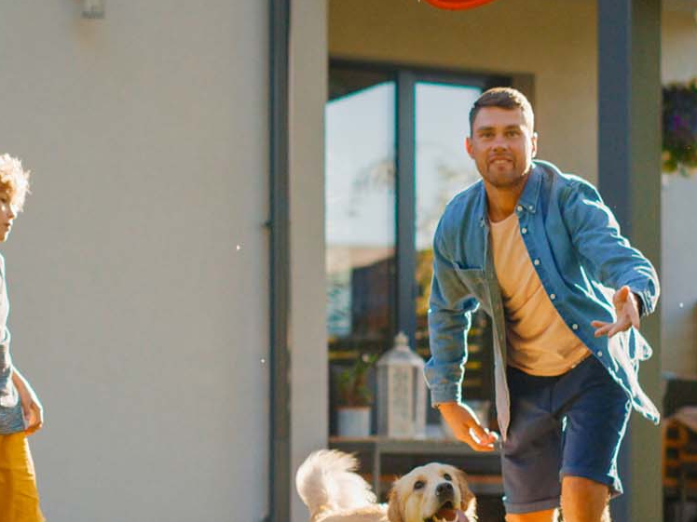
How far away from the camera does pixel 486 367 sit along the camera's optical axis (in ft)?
40.7

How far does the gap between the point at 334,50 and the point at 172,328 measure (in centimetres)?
276

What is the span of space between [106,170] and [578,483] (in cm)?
531

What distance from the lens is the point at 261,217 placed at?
10550mm

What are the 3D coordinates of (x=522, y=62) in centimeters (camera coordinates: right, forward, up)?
(120, 1287, 137)

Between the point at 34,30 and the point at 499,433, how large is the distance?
508 cm

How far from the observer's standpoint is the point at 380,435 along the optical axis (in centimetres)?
1110

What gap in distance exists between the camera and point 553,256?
5.54m

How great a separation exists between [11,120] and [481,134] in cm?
489

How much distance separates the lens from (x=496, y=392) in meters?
5.69

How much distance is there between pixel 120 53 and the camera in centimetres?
1028

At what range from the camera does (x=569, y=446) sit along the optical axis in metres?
5.48

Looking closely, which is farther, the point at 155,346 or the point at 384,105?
the point at 384,105

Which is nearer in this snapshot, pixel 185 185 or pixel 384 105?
pixel 185 185

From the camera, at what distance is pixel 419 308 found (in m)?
12.4

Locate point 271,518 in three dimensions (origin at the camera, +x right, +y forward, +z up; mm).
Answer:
(-431, 10383, -1448)

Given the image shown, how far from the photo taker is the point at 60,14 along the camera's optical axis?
399 inches

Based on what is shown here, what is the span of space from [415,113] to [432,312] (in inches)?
269

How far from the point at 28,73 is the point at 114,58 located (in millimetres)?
509

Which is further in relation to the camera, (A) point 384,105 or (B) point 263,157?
(A) point 384,105

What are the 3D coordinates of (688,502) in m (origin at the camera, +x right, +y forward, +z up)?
(2.27, 12.37, -1.62)
